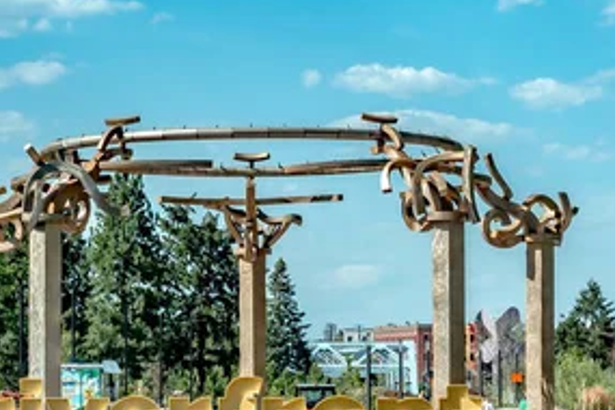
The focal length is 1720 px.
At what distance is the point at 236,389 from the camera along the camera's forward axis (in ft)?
80.6

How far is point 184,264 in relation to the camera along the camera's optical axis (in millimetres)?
71005

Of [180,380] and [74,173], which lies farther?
[180,380]

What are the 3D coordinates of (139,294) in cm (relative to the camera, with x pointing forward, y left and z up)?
(6926, 678, -361)

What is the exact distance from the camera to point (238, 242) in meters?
31.7

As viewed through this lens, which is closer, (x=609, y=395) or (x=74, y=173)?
(x=74, y=173)

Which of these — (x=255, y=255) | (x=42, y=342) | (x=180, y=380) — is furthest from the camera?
(x=180, y=380)

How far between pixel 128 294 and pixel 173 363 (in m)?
4.31

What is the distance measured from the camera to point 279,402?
24.5 m

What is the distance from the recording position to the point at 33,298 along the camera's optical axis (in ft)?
86.1

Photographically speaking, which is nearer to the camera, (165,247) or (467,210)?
(467,210)

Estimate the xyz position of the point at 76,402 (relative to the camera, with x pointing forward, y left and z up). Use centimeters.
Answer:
(4413, 593, -507)

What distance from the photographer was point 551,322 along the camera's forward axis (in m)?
27.3

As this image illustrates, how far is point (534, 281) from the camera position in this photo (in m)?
27.7

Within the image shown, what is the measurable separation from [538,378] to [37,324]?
26.1ft

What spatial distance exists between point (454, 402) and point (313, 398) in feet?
90.7

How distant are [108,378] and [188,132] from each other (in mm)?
27905

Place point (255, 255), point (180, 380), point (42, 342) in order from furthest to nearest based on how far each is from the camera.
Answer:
point (180, 380)
point (255, 255)
point (42, 342)

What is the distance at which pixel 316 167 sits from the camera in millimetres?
30036

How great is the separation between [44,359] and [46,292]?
3.38 feet

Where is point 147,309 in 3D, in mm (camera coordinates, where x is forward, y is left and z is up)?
(69404, 6445, -4225)

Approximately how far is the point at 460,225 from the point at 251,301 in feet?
20.3

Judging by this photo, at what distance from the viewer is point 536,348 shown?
90.1 feet
